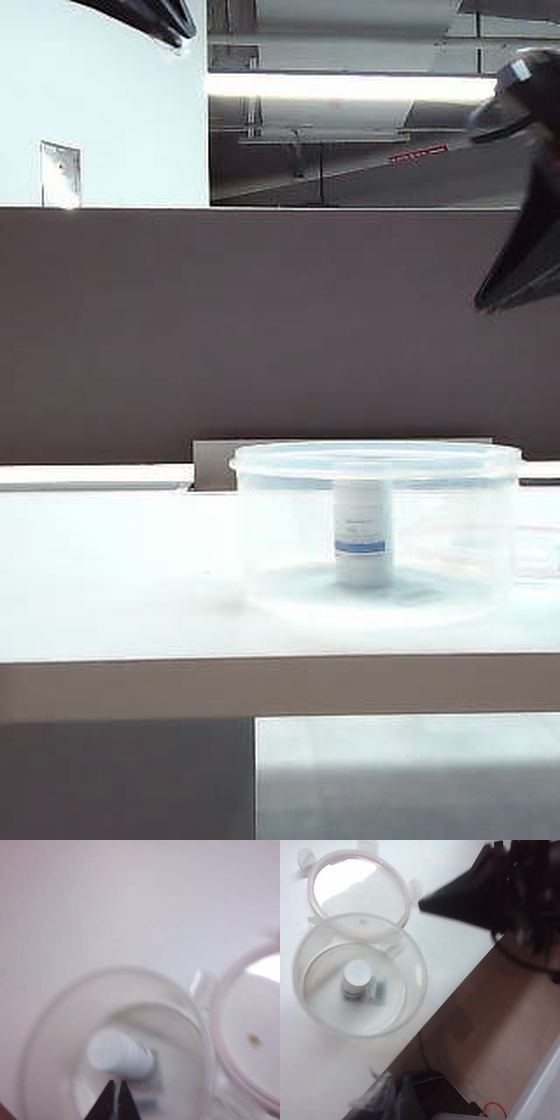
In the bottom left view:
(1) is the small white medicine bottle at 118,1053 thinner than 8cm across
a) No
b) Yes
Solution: b) Yes
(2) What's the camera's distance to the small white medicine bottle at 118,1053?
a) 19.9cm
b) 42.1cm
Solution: a) 19.9cm
